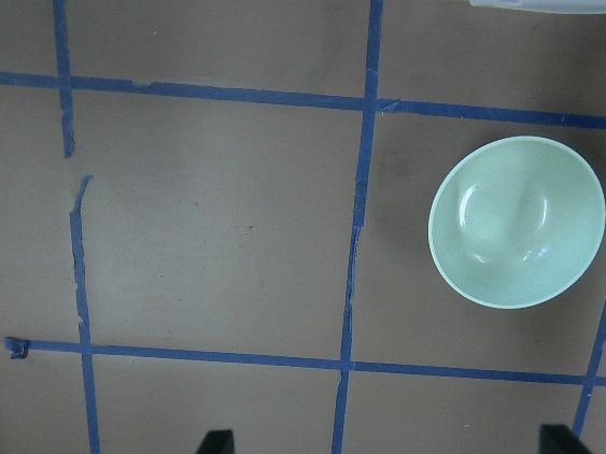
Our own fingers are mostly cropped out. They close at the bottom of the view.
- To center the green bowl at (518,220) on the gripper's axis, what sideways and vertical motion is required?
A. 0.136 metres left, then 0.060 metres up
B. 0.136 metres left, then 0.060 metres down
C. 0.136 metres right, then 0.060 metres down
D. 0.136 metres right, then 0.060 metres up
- D
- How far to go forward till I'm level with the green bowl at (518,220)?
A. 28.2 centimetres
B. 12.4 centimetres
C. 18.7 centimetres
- A
